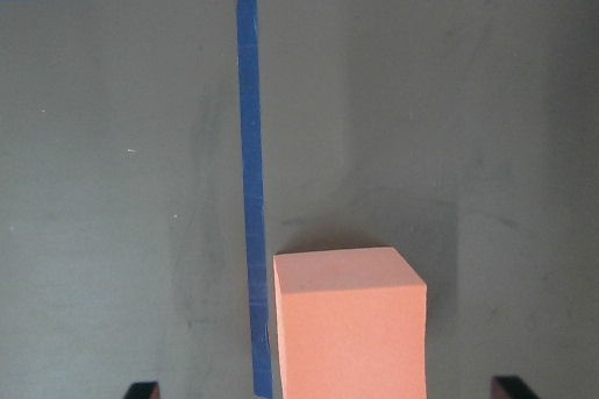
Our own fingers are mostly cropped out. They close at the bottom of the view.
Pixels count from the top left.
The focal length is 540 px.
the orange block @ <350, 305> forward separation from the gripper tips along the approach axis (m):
0.06
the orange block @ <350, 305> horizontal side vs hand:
right
